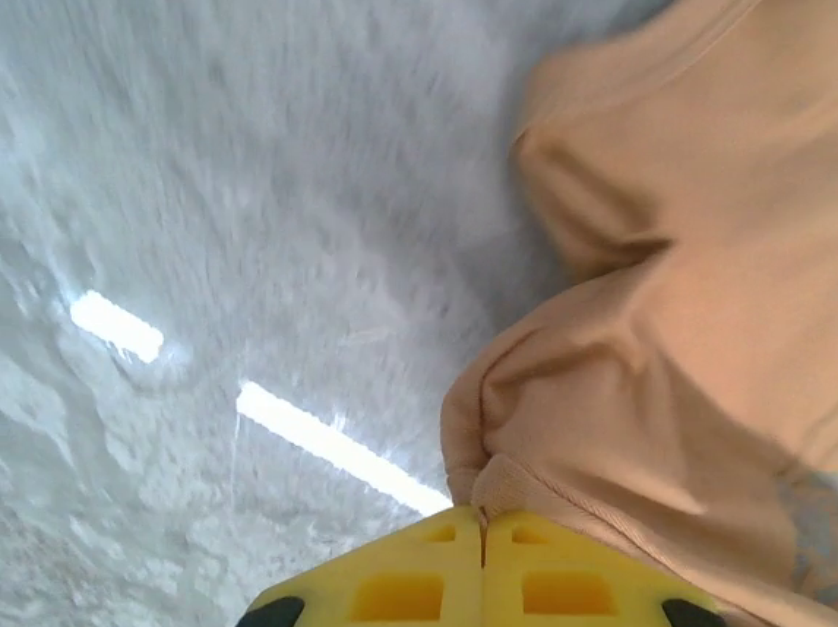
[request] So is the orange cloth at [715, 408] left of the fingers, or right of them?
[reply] Right
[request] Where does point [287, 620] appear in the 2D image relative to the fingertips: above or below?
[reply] Below
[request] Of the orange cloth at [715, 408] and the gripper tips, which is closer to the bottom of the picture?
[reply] The gripper tips
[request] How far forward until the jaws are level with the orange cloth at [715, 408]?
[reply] Roughly 6.7 centimeters
